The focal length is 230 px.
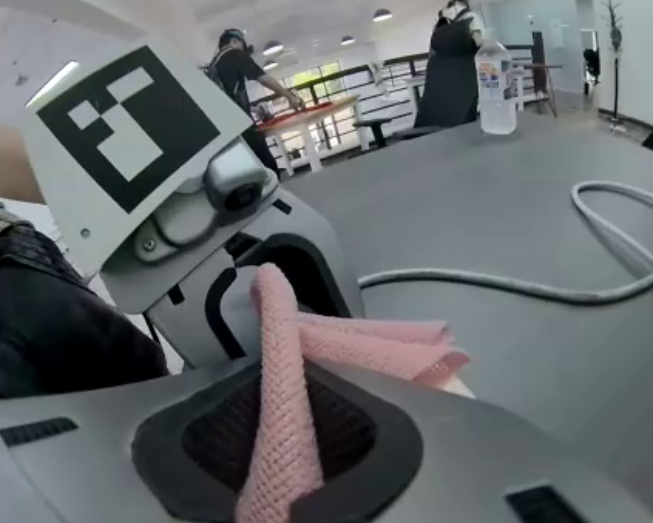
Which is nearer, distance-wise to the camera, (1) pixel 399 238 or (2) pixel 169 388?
(2) pixel 169 388

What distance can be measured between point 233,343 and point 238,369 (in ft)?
0.068

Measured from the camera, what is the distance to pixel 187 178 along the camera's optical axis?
7.5 centimetres

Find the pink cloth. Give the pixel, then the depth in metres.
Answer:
[280,420], 0.071 metres

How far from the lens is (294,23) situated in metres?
3.212

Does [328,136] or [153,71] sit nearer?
[153,71]

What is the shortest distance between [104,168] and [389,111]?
3471mm

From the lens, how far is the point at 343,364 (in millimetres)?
104

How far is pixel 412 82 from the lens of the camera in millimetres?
2023

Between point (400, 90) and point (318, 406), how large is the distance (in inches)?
139.20

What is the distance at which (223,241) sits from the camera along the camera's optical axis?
10.7 centimetres

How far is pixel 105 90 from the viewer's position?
45 mm

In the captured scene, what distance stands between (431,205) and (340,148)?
3.070 m

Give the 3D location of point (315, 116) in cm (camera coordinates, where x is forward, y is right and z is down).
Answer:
(135.3, -4.7, -95.2)

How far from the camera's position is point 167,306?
0.091 m

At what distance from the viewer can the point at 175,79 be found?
64mm

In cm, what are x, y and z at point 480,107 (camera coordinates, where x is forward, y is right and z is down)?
(37.5, 32.4, -29.8)

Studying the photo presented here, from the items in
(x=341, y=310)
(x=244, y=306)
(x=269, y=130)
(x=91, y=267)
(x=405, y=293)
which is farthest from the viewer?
(x=269, y=130)
